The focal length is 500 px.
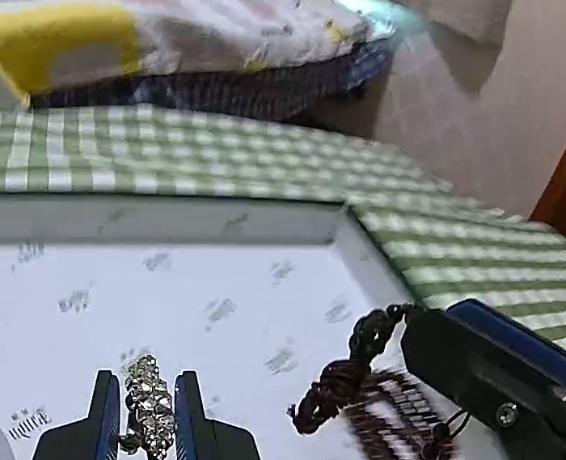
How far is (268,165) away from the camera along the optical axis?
0.473m

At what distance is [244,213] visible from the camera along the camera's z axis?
1.004 feet

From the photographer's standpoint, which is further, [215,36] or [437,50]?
[437,50]

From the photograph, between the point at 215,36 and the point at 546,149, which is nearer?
the point at 215,36

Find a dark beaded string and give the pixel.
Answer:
[377, 414]

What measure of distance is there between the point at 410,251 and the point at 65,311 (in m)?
0.263

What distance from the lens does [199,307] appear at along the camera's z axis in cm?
25.7

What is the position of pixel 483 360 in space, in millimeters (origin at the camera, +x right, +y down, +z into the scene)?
(49, 29, 109)

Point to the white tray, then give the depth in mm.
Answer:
[65,221], 256 mm

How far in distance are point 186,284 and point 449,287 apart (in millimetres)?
205

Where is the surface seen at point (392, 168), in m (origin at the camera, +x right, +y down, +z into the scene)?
(0.130, -0.071, 0.572)

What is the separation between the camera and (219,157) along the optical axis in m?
0.453

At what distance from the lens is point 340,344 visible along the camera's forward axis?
0.888 ft

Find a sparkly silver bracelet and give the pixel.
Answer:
(151, 407)

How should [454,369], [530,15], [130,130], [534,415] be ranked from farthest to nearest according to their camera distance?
[530,15] > [130,130] > [454,369] > [534,415]

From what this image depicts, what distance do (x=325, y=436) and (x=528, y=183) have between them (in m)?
1.635

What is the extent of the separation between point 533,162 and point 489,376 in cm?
169.2

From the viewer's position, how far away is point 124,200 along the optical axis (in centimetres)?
26.8

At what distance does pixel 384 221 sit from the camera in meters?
0.405

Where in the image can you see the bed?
(65, 10)

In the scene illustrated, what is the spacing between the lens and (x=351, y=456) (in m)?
0.211
